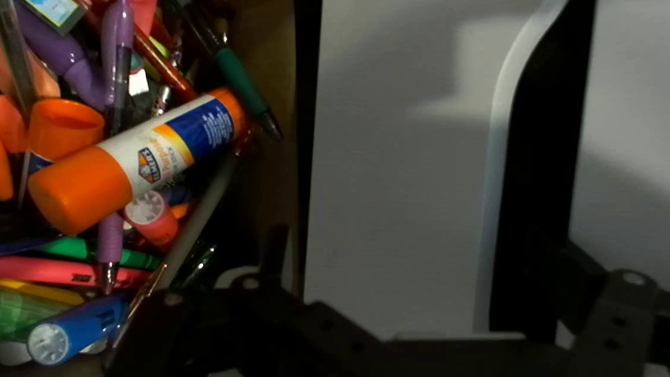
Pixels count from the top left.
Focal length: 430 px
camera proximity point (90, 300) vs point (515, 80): point (515, 80)
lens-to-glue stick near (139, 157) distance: 0.177 meters
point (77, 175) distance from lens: 0.161 meters
